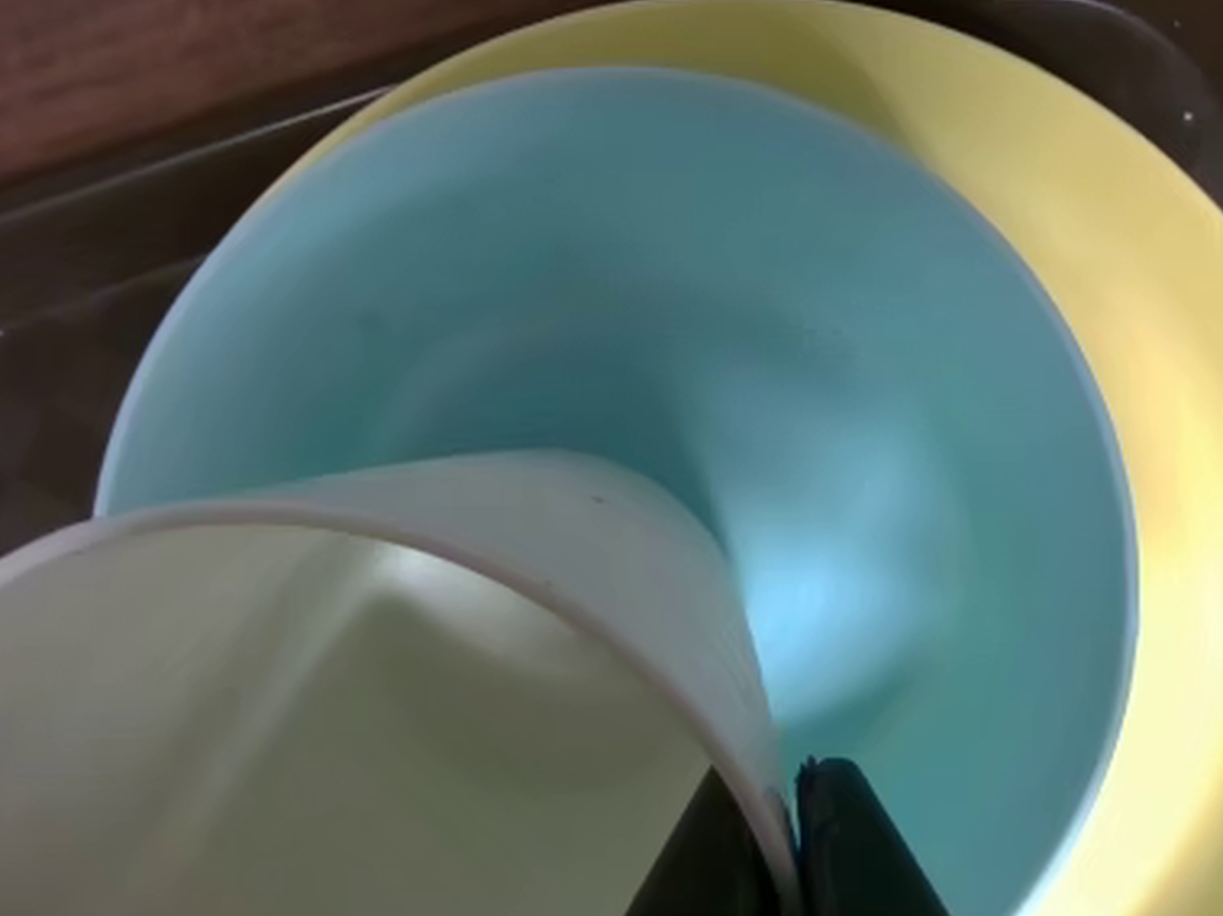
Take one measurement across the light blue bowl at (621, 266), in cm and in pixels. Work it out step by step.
Real span ≈ 13.5 cm
Opposite edges: (257, 211), (1132, 641)
Span in the image = sqrt((1132 - 257)^2 + (641 - 211)^2) = 975 px
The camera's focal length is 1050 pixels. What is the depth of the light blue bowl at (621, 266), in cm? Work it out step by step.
Distance = focal length * real span / span in the image = 1050 * 13.5 / 975 = 14.5 cm
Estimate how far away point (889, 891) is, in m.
0.068
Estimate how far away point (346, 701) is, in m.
0.144
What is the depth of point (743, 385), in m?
0.160
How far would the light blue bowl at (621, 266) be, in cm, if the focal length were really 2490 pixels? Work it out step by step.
Distance = focal length * real span / span in the image = 2490 * 13.5 / 975 = 34.5 cm
